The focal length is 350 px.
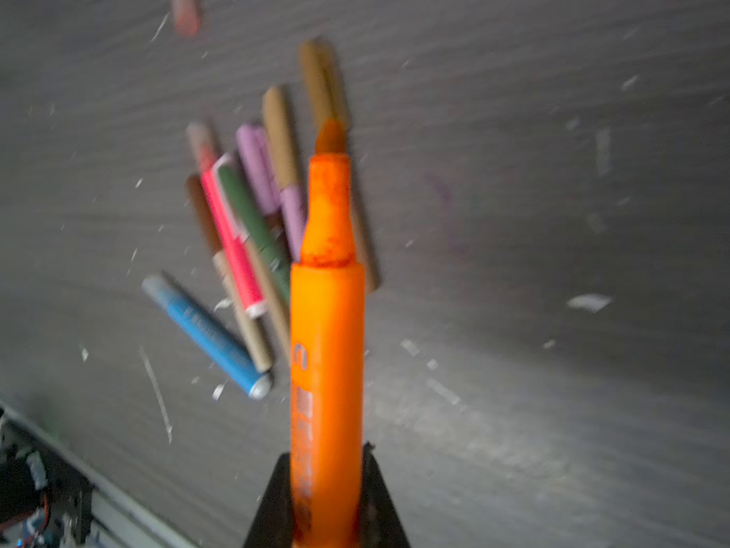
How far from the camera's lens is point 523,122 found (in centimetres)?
16.3

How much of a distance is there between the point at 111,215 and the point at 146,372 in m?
0.14

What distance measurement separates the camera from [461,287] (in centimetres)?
17.6

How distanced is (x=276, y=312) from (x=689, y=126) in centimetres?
19.9

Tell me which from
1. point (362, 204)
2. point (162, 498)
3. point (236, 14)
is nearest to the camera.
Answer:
point (362, 204)

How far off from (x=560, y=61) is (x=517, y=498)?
0.18 m

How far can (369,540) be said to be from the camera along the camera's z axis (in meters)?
0.06

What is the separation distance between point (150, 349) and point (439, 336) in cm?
24.4

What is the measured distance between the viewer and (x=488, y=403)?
0.571ft

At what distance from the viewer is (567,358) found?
0.526 ft

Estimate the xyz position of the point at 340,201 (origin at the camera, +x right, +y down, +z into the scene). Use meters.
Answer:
(-0.005, -0.013, 0.065)

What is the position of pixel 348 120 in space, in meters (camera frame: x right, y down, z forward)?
(-0.010, -0.080, 0.196)

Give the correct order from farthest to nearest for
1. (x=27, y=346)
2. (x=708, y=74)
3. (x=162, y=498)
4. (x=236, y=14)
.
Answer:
(x=27, y=346)
(x=162, y=498)
(x=236, y=14)
(x=708, y=74)

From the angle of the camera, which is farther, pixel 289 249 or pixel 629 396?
pixel 289 249

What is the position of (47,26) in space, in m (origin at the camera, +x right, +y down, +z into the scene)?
(-0.339, -0.249, 0.337)

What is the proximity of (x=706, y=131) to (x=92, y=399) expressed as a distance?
46.6cm

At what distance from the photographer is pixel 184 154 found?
0.836 ft

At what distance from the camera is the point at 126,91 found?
283 mm

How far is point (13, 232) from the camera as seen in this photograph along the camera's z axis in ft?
1.29

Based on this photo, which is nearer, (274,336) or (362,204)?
(362,204)

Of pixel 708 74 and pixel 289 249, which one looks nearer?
pixel 708 74

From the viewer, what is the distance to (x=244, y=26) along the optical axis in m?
0.23

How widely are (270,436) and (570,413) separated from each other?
0.17 meters
